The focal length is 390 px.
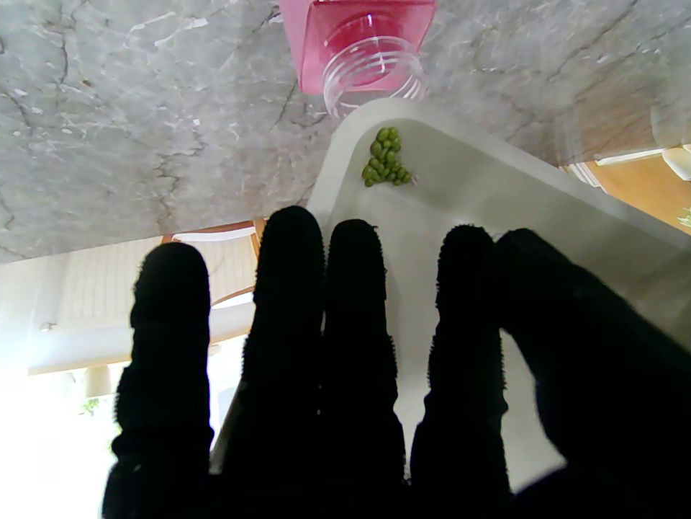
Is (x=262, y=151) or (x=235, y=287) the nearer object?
(x=262, y=151)

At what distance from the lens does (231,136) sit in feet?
1.33

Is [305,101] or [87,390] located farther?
[87,390]

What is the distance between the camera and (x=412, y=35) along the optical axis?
177 mm

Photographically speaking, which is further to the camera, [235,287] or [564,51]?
[235,287]

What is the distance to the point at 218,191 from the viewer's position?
51.4cm

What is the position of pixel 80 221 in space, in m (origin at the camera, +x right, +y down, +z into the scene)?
(-0.339, -0.048, 0.516)

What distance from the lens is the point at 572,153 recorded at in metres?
0.63

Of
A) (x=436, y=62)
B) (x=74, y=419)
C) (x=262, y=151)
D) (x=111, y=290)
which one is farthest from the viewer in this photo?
(x=111, y=290)

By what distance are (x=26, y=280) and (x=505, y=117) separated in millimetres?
693

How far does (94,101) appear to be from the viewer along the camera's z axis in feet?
1.06

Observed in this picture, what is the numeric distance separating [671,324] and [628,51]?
0.34m

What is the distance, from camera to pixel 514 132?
1.723ft

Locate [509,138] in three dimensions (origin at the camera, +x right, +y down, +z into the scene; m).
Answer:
(0.229, -0.168, 0.537)

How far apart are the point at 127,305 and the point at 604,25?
0.65 meters

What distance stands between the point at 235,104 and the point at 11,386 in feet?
1.50

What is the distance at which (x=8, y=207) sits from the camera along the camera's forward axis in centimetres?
45.1

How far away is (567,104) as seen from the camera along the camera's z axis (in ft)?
1.58

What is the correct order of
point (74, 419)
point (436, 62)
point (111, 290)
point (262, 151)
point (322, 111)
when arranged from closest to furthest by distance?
point (436, 62) < point (322, 111) < point (262, 151) < point (74, 419) < point (111, 290)

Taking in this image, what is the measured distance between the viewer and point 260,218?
62.6 centimetres

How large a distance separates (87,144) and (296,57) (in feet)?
0.93

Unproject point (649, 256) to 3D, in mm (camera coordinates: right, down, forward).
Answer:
(162, -1, 201)

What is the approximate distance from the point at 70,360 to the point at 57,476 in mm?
137
